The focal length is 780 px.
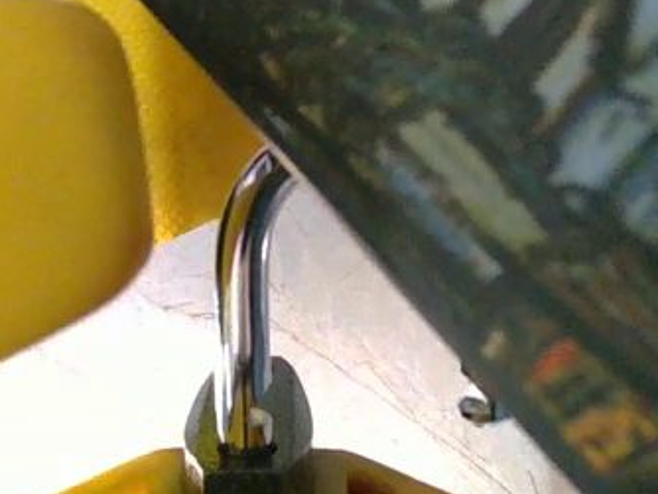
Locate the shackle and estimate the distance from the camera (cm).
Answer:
(245, 264), 7.2 cm

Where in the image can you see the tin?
[564,85]

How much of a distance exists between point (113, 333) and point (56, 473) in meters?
0.046

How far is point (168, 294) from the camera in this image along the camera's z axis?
173 mm

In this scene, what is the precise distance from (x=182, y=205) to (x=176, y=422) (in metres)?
0.096

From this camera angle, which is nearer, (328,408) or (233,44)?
(233,44)

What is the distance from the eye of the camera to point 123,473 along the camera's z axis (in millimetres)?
84

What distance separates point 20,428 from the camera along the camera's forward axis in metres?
0.209

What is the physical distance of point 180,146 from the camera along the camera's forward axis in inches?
3.39

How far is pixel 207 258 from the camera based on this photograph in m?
0.165

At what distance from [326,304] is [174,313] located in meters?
0.042

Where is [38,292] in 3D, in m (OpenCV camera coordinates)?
(-0.015, 0.002, 0.038)

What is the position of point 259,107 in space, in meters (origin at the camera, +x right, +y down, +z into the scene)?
(-0.004, -0.009, 0.047)

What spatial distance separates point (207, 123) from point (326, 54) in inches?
1.83

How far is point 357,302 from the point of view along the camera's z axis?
143 millimetres

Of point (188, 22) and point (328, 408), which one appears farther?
point (328, 408)

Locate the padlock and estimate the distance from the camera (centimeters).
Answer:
[249,424], 7.7 centimeters

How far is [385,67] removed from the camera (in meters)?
0.041

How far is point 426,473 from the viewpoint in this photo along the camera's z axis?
0.444 ft
